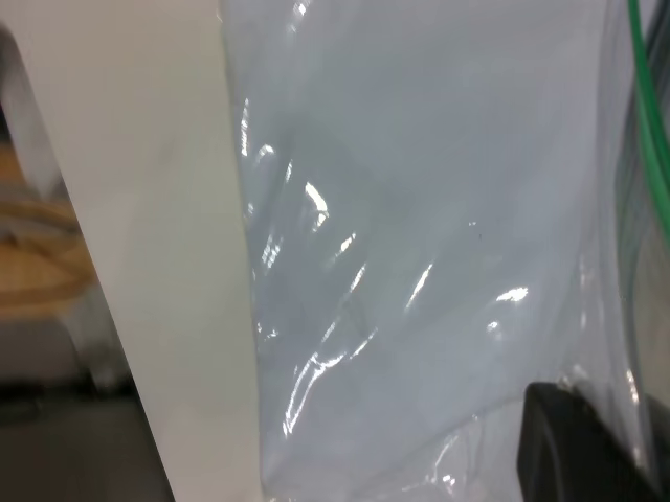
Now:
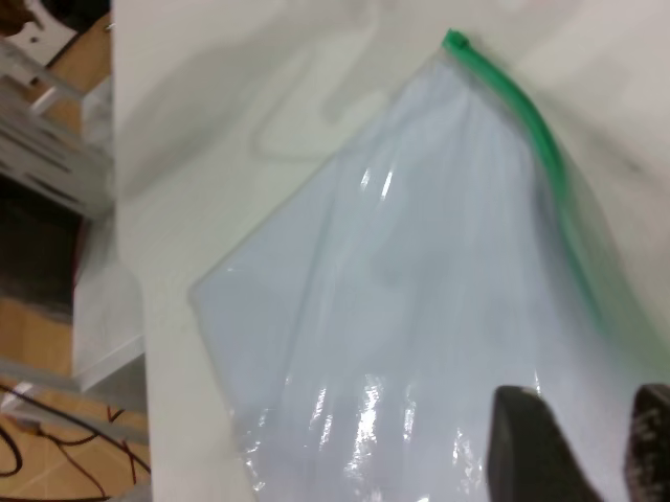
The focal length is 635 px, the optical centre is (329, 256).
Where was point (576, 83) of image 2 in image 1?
out of view
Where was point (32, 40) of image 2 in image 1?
out of view
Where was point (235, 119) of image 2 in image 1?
out of view
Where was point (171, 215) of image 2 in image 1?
out of view
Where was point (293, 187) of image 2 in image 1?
out of view
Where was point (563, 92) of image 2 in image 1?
out of view
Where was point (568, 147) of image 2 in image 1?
out of view
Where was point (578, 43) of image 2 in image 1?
out of view
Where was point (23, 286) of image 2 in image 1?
out of view
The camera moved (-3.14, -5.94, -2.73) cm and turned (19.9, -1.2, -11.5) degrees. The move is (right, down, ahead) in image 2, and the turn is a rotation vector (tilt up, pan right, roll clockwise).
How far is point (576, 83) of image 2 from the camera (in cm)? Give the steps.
Match in image 1: out of view, so can't triangulate
Depth by eye ≈ 31.2 cm
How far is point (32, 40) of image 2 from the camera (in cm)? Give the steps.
Match in image 1: out of view, so can't triangulate
Depth by eye ≈ 285.6 cm
